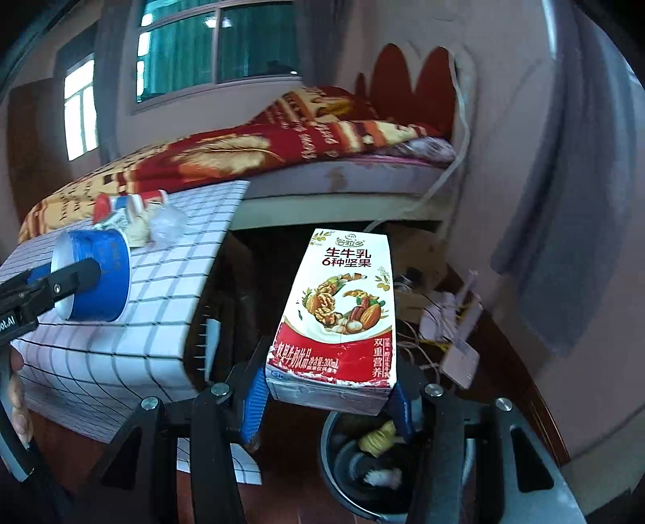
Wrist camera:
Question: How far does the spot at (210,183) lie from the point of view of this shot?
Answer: That's 58.9 cm.

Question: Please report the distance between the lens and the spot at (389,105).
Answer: 106.5 cm, roughly.

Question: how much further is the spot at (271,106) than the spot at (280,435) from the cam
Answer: Around 95.9 cm deeper.

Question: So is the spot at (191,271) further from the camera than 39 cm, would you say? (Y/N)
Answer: N

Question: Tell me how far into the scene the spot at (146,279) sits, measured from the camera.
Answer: Roughly 25.9 cm from the viewpoint.

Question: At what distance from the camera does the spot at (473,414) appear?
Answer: Close to 6.4 cm.

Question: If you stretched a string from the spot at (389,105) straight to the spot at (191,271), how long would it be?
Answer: Best guess: 132.4 cm.

